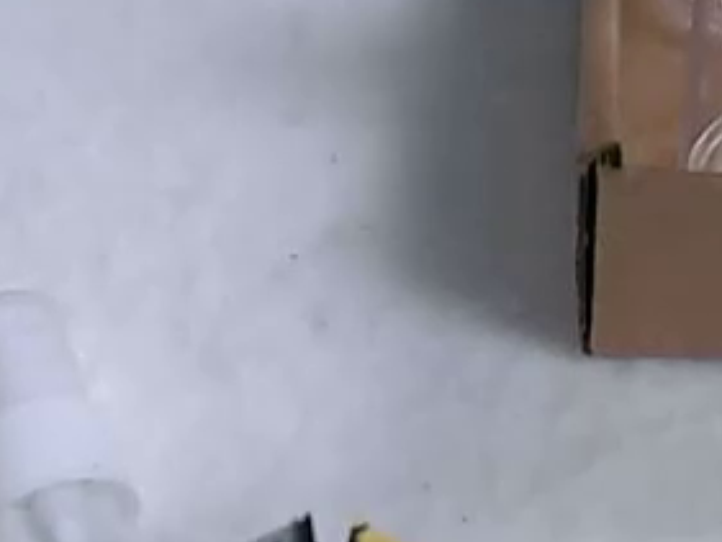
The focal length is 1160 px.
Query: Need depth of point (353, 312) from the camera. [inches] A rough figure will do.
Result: 8
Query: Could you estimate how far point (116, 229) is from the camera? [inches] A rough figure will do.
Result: 8
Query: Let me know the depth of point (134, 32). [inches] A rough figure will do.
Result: 9
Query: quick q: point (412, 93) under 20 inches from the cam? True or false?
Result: True.
